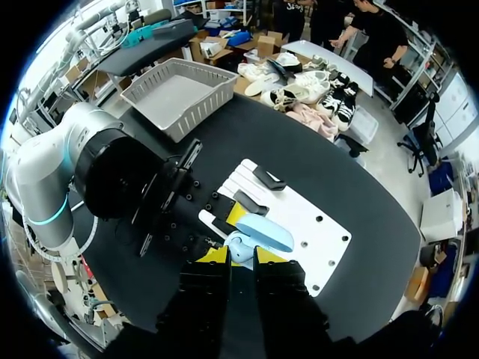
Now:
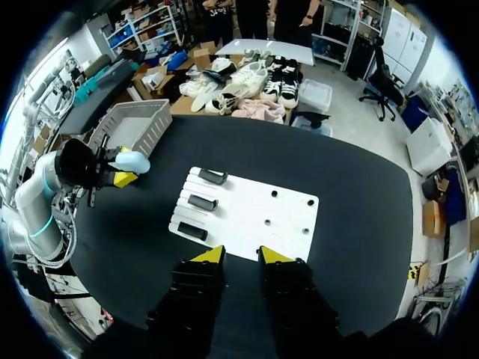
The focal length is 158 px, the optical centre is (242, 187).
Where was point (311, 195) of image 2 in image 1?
[347, 231]
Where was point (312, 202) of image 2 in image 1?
[346, 238]
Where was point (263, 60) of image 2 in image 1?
[328, 73]
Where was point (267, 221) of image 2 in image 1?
[305, 244]
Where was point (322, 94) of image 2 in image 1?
[368, 126]
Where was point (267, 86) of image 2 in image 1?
[326, 100]
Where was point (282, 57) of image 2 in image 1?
[347, 77]
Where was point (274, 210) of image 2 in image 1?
[314, 235]
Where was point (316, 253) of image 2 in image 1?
[332, 286]
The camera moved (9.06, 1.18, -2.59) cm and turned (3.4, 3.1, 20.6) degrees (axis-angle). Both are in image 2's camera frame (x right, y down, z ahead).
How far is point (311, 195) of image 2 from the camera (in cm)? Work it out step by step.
Same point in image 1: (347, 231)
Lens distortion: too large to triangulate
Estimated depth: about 31.9 cm
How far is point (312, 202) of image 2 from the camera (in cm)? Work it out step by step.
Same point in image 1: (346, 238)
Lens distortion: too large to triangulate
Estimated depth: about 30.7 cm
